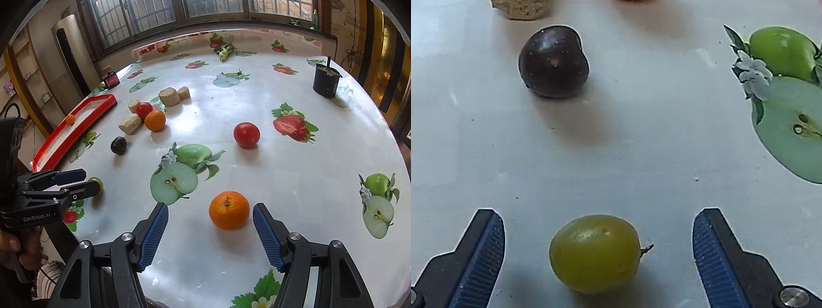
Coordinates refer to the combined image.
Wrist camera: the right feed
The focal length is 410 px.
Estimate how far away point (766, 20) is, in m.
0.211
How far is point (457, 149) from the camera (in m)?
0.146
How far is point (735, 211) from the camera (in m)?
0.149
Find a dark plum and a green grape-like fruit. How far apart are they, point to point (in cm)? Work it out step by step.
Dark plum: pixel (553, 60), depth ≈ 14.9 cm
Green grape-like fruit: pixel (595, 252), depth ≈ 11.3 cm
Gap across the image ≈ 6.1 cm
Depth gap = 14.9 − 11.3 = 3.6 cm
Straight-line distance = √(gap across the image² + depth gap²) = √(6.1² + 3.6²) = 7.1 cm
